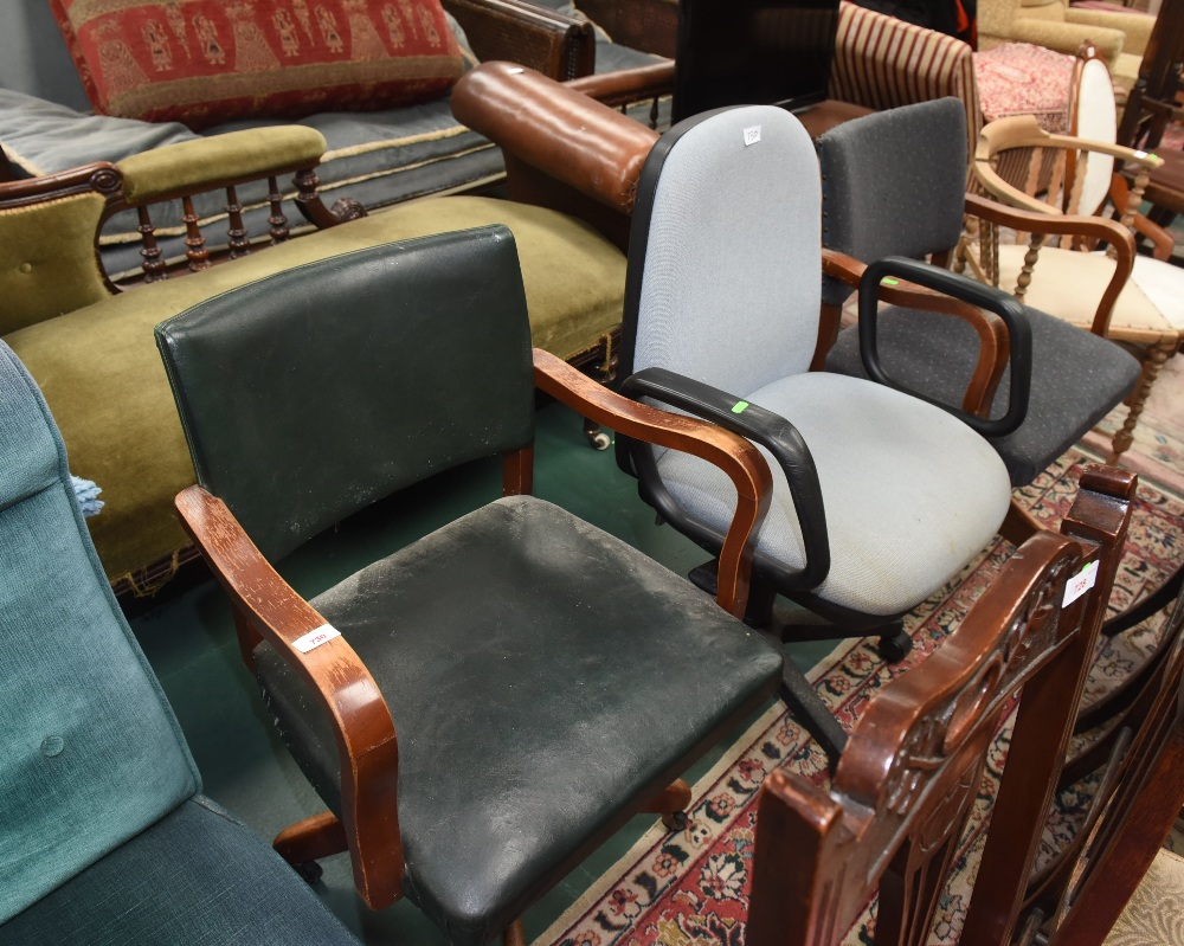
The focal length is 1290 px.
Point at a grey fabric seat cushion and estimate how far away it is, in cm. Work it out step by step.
Position in the image: (869, 490)
Opposite edges: (663, 455), (1002, 519)
Size in pixels = √((1002 - 663)² + (519 - 455)²) = 345 px
Real size ≈ 43.4 cm
Distance = focal length × real size / size in pixels = 1290 × 43.4 / 345 = 162.3 cm
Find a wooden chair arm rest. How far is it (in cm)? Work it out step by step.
Position in the image: (325, 682)
Opposite edges: (200, 487), (399, 895)
Size in pixels = √((399 - 200)² + (895 - 487)²) = 454 px
Real size ≈ 42.6 cm
Distance = focal length × real size / size in pixels = 1290 × 42.6 / 454 = 121.0 cm
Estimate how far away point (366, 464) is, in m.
1.46
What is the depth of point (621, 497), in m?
2.25
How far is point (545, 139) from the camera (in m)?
2.20
